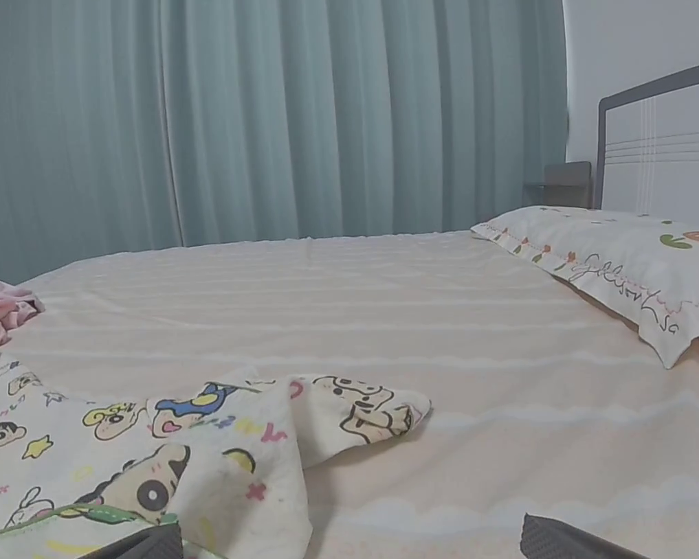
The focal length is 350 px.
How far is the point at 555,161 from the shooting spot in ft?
4.32

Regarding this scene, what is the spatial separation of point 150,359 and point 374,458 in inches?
9.30

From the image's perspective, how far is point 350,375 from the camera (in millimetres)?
250

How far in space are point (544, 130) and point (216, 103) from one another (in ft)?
4.31

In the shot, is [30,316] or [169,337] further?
[30,316]

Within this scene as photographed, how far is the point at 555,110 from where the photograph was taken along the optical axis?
126.6 centimetres

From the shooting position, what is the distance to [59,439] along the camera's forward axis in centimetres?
16.7

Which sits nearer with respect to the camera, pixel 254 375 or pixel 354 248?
pixel 254 375

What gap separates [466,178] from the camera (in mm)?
1403

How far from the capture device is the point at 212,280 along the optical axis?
61.9cm

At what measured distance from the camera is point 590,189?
104.8 centimetres

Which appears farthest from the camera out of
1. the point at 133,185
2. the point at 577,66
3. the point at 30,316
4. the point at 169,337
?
the point at 133,185

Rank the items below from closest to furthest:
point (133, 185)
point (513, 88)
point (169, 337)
point (169, 337), point (513, 88), point (133, 185)

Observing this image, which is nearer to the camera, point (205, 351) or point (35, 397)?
point (35, 397)

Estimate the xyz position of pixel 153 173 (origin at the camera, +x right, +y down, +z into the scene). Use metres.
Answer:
(-0.860, -0.500, 1.466)

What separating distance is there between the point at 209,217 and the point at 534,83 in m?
1.44

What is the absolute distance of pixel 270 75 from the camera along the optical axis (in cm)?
134.2

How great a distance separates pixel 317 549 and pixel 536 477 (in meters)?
0.11

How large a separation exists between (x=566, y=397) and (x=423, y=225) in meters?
1.28

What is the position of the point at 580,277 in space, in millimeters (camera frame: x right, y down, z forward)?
(296, -12, 413)

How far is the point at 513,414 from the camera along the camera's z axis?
191 millimetres

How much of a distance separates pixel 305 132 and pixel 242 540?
4.791ft

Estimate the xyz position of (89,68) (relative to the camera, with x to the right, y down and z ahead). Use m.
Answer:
(-1.210, -1.068, 1.368)
